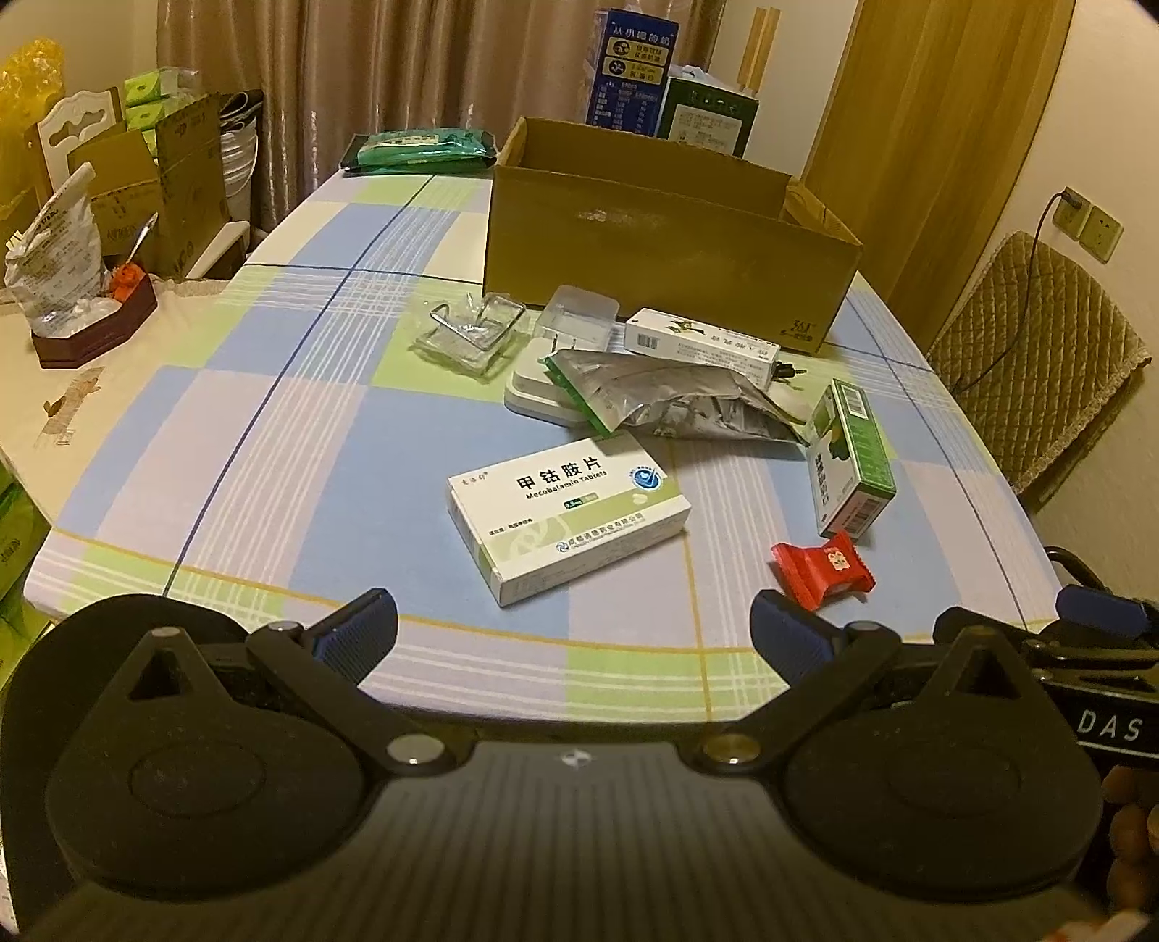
A vertical partition drawn in the image halfway between the red snack packet seen at (x=825, y=569) and the dark green pack splits the picture in two. Which part holds the dark green pack: right or left?

left

With col = 1 - int(2 * x / width), which index would the red snack packet seen at (x=825, y=569) get, column 1 or column 0?

column 0

Dragging both straight at the camera, does the red snack packet seen at (x=825, y=569) reach it before the dark green pack?

yes

